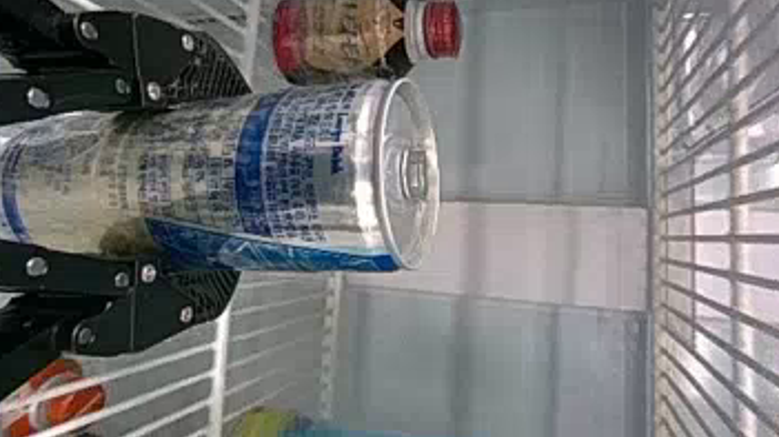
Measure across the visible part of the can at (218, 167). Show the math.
Actual span ≈ 4.7 cm
Opposite edges: (218, 100), (218, 267)
Apparent span = 267 - 100 = 167 px
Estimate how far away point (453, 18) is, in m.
0.317
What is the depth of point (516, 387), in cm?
42.3
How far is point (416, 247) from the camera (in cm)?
14.1
